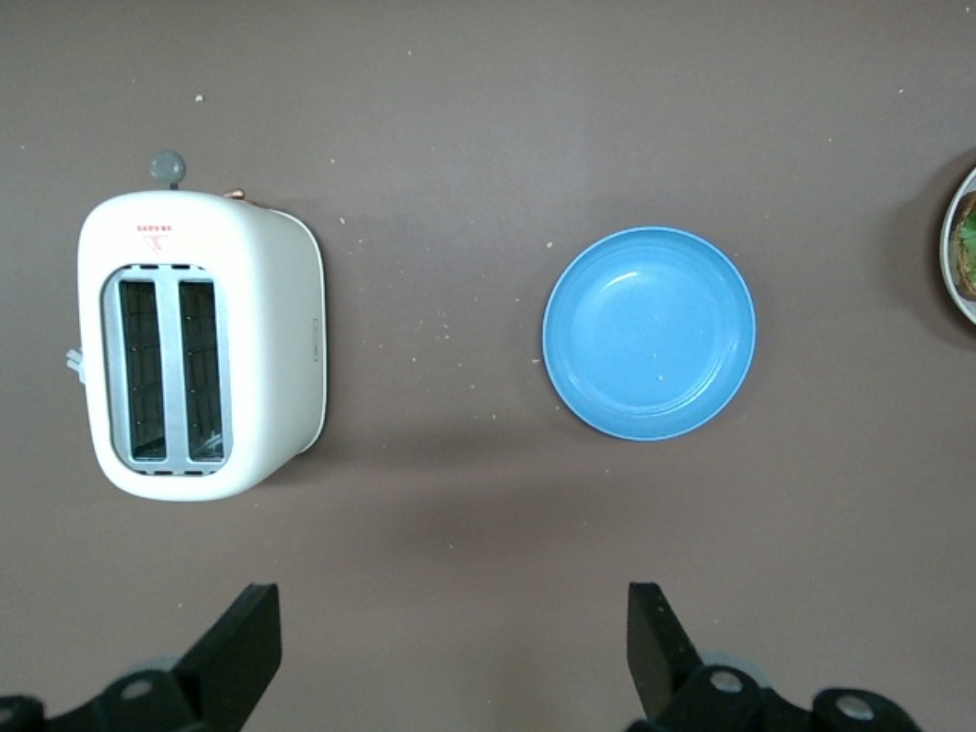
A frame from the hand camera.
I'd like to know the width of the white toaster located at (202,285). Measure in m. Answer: About 0.189 m across.
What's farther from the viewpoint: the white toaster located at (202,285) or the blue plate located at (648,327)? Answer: the blue plate
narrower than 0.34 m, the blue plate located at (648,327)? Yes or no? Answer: Yes
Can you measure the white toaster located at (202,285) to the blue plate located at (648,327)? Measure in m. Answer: Roughly 0.386 m in a straight line.
